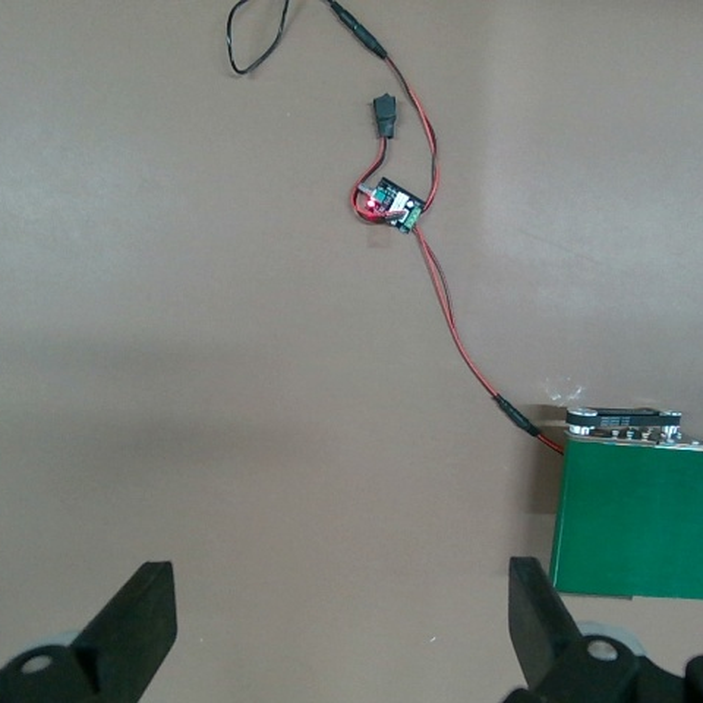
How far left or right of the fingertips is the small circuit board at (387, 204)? 1.6 cm right
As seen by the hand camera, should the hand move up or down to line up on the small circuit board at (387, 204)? up
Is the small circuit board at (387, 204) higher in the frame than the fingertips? yes
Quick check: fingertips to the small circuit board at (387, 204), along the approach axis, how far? 39.8 cm
